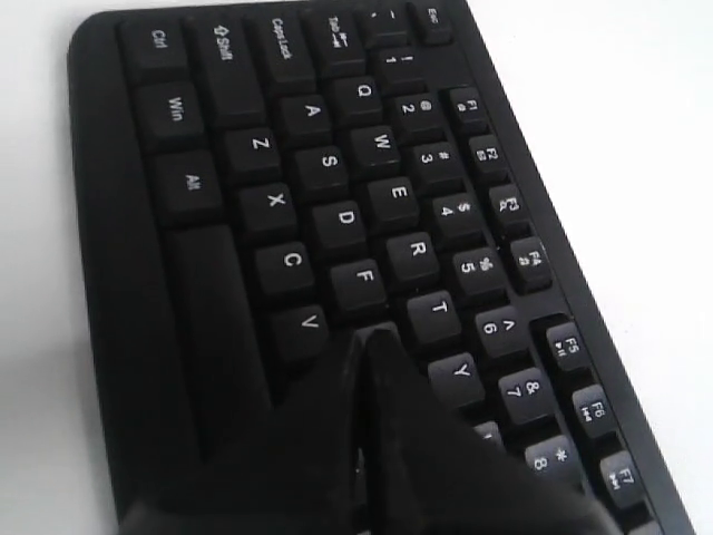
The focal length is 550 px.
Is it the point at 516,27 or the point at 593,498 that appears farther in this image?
the point at 516,27

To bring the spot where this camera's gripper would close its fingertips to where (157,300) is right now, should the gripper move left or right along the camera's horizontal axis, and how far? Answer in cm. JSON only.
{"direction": "left", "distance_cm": 5.4}

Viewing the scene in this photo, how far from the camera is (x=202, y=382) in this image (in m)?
0.139

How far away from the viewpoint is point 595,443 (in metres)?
0.158

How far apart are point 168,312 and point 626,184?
189 millimetres

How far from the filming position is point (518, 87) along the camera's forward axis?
0.233 metres

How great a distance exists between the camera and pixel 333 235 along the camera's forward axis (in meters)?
0.161

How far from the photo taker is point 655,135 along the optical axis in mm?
247

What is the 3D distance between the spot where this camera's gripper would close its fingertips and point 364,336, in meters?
0.026

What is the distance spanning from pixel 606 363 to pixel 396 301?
0.227 ft

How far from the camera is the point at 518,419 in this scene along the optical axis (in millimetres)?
154

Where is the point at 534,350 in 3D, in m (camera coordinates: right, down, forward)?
(0.054, 0.032, 0.167)

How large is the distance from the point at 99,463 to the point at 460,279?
0.110 metres

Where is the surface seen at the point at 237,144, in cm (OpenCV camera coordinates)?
(-3.5, -3.0, 16.3)

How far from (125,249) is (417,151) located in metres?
0.093

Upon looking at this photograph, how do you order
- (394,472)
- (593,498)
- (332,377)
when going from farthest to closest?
(593,498), (332,377), (394,472)

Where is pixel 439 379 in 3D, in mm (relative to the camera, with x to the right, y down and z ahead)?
(23, 37, 153)

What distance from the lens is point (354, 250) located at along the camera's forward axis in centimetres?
16.2

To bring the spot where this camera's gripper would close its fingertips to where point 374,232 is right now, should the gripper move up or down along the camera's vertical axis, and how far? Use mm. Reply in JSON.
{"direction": "up", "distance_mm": 38}

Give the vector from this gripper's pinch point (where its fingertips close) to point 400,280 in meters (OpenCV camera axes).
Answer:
(0.012, -0.024, 0.040)

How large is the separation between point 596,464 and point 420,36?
0.150 m

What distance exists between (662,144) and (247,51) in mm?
185

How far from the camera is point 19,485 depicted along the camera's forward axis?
0.136 metres

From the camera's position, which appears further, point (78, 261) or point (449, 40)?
point (449, 40)

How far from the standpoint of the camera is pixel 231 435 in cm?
13.6

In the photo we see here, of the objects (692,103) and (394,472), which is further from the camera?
(692,103)

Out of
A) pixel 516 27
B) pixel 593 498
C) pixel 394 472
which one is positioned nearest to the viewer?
pixel 394 472
